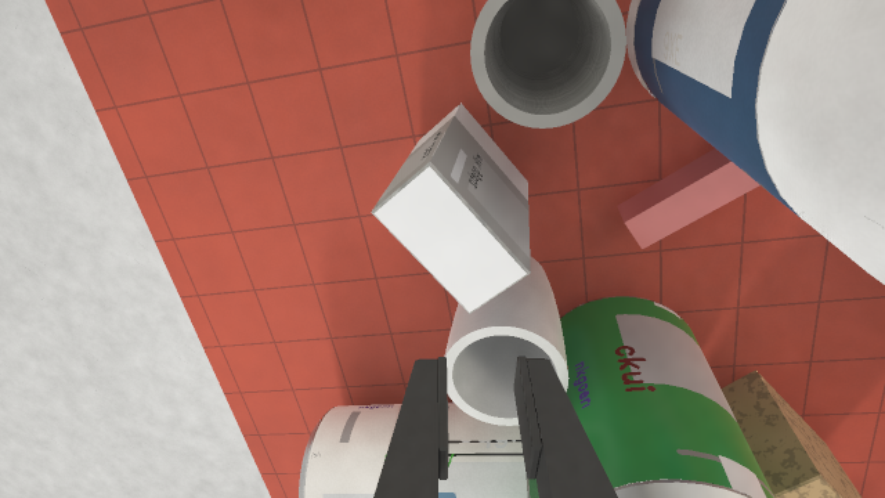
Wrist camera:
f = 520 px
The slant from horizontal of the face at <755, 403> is 90°.
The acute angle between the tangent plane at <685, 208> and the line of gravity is 90°.
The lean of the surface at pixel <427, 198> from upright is 90°.
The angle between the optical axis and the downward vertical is 27°.
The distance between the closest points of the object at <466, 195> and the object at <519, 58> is 2.0 cm.
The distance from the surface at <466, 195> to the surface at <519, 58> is 8.2 cm.
